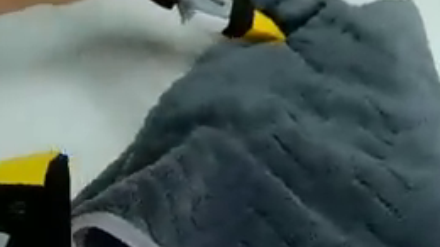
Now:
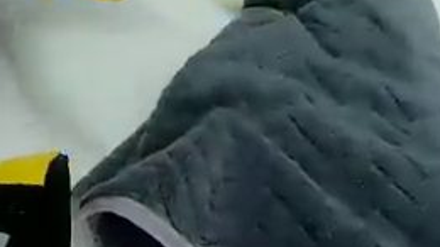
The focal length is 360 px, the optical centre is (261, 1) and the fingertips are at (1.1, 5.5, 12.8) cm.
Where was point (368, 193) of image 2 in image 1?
[350, 207]
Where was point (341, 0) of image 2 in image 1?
[326, 16]
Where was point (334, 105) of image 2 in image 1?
[318, 121]
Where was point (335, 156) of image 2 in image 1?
[318, 172]
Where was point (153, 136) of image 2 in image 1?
[139, 155]
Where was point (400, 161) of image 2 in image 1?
[383, 174]
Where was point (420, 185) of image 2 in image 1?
[403, 197]
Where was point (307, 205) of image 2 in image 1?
[289, 220]
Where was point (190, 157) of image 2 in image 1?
[172, 175]
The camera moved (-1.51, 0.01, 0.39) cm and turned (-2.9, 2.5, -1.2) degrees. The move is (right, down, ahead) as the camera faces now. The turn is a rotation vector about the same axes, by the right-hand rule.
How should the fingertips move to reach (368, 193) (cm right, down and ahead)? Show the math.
In image 1: (350, 207)
Lens distortion: large, but it has little effect on this depth
Corrected for the turn = (350, 207) rotated by (2.9, -2.5, 1.2) degrees = (327, 183)
Parallax in x = 327 - 368 = -41 px
Pixels from centre = 327 - 261 = 66 px
Depth = (focal length · move right - pixels from centre · move ahead) / parallax = (360 · (-1.51) - 66 · 0.39) / (-41) = (-543.6 - 25.74) / (-41) = -569.34 / (-41) = 13.9 cm
Right of the camera ≈ 4.8 cm
Down from the camera ≈ 8.6 cm
Offset = (right, down, depth) - fingertips = (4.8, 8.6, 13.9) - (1.1, 5.5, 12.8) = (3.7, 3.1, 1.1) cm
Would closing now pinch that exact spot? no
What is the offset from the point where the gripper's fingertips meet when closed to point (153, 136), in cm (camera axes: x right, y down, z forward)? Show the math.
In image 1: (139, 155)
Lens distortion: too large to triangulate
Depth by eye ≈ 16.3 cm
Right of the camera ≈ -5.3 cm
Down from the camera ≈ 6.7 cm
Offset = (right, down, depth) - fingertips = (-5.3, 6.7, 16.3) - (1.1, 5.5, 12.8) = (-6.4, 1.2, 3.5) cm
Would closing now pinch that exact spot? no
